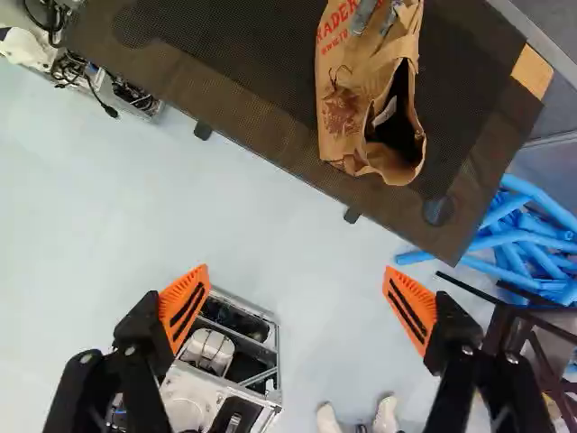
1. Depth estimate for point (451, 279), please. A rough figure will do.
123 cm
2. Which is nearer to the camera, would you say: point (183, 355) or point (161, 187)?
Point (183, 355)
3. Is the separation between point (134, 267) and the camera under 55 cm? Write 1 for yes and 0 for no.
0
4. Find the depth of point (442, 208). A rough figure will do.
57 cm
